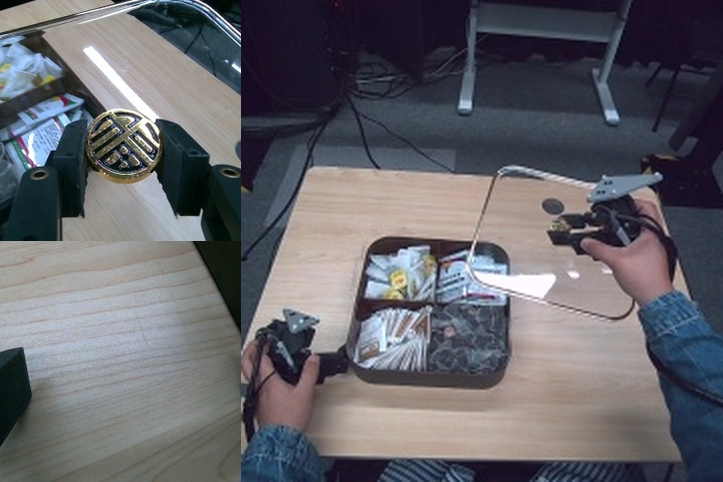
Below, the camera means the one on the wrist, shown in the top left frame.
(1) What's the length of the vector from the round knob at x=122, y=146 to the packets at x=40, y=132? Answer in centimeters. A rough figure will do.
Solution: 19cm
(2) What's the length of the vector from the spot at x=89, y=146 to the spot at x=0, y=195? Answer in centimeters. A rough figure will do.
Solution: 18cm
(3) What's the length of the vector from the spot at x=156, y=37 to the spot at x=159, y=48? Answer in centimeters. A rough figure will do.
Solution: 4cm
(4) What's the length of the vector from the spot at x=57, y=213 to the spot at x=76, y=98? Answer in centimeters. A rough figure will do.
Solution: 26cm
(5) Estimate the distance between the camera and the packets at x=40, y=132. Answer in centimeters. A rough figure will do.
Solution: 26cm
